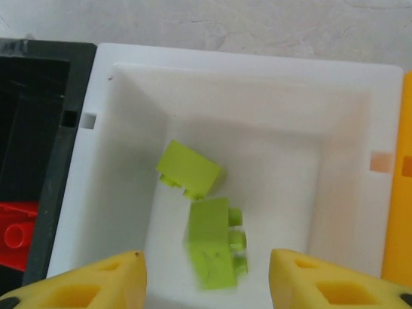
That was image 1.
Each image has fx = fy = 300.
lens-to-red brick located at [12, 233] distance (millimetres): 160
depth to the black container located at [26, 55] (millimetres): 132
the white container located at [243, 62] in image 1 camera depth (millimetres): 115
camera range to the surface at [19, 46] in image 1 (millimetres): 133
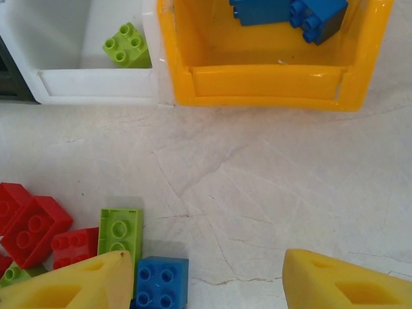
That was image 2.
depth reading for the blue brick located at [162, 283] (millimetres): 200
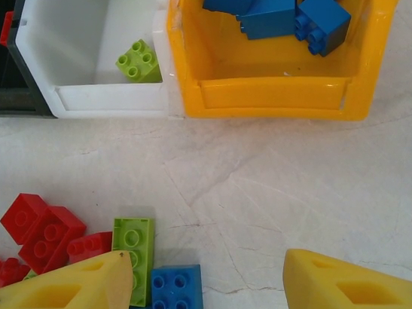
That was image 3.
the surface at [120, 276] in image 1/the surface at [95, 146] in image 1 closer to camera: surface at [120, 276] in image 1
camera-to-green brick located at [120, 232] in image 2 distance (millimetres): 224
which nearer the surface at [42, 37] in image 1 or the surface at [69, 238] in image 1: surface at [69, 238] in image 1
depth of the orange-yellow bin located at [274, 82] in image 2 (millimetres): 183
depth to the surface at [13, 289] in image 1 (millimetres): 201
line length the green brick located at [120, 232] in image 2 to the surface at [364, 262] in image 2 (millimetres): 171
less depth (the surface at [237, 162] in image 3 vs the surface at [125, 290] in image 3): surface at [125, 290] in image 3
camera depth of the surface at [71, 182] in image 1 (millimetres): 119
